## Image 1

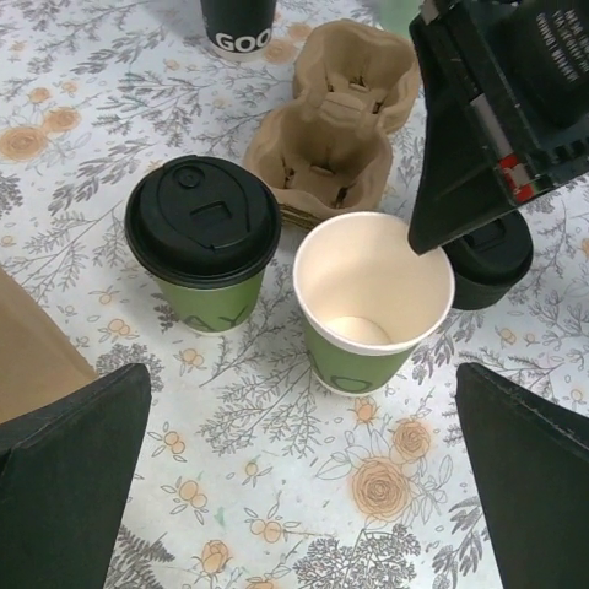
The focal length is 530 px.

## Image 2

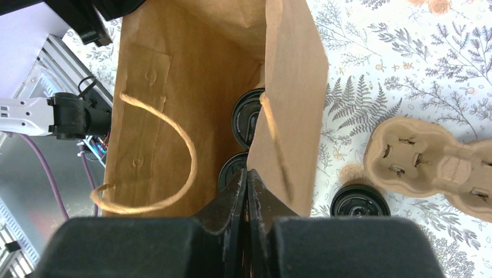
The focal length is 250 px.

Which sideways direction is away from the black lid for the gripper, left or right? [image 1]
right
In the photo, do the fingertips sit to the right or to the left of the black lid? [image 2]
left
